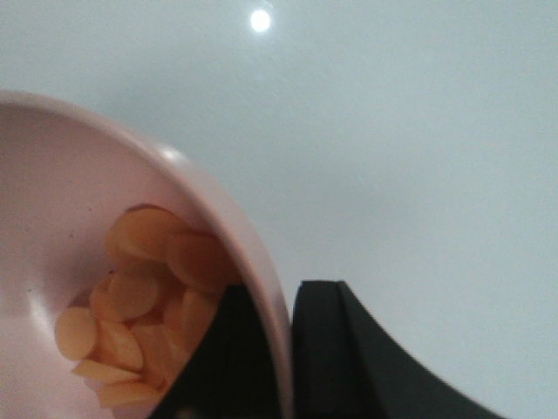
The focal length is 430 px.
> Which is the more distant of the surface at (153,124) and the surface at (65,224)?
surface at (153,124)
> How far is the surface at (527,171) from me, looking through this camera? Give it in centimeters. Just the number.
24.7
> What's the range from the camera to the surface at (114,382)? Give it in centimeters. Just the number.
14.7
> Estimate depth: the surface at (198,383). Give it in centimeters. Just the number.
7.4
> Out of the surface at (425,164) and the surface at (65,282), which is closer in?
surface at (65,282)
